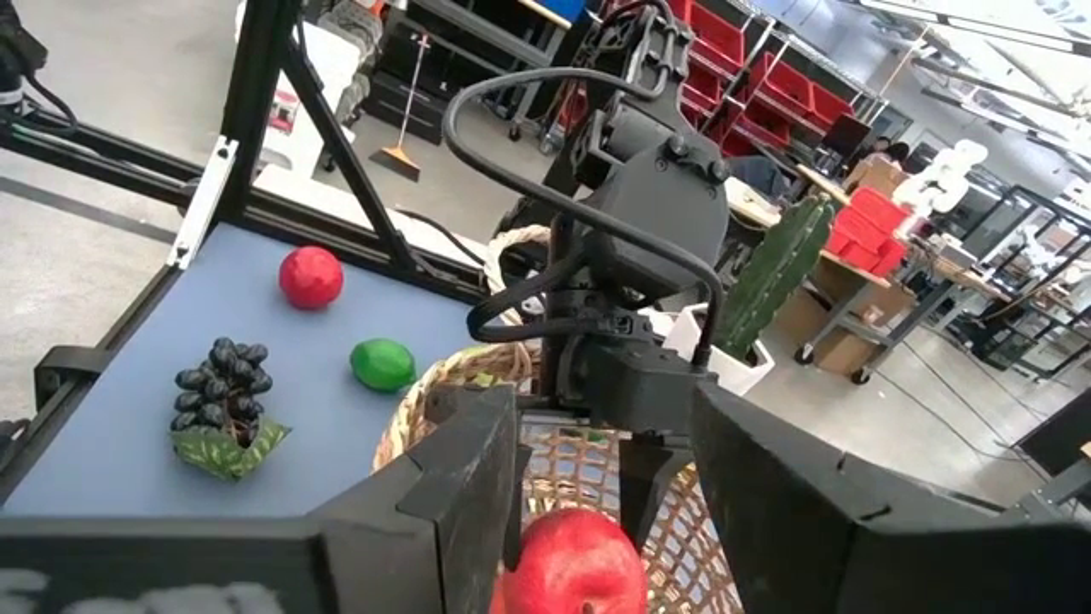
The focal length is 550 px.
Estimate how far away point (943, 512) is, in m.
0.059
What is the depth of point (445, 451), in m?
0.075
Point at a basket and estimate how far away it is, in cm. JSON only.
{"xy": [570, 478], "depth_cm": 50.2}
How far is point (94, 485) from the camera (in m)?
0.373
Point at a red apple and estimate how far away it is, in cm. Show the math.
Position in the image: (577, 577)
Edges: (520, 561), (640, 561)
Apparent span = 640 - 520 = 120 px
Real span ≈ 6.6 cm
Depth = focal length · real span / apparent span = 550 · 6.6 / 120 = 30.2 cm
